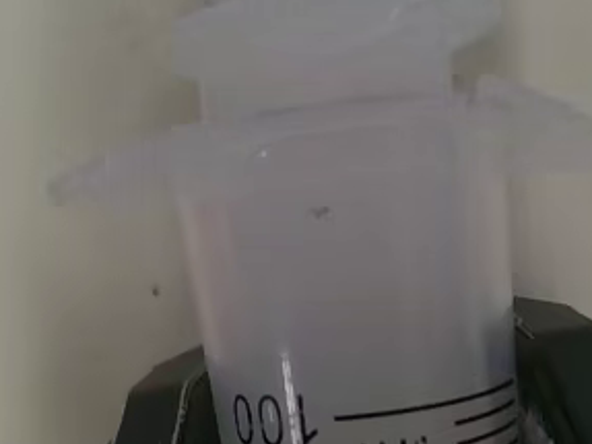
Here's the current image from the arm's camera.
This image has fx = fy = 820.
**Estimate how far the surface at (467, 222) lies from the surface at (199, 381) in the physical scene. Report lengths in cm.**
3.2

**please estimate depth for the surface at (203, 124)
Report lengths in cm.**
7.9

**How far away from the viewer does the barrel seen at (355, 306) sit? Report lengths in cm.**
7.5

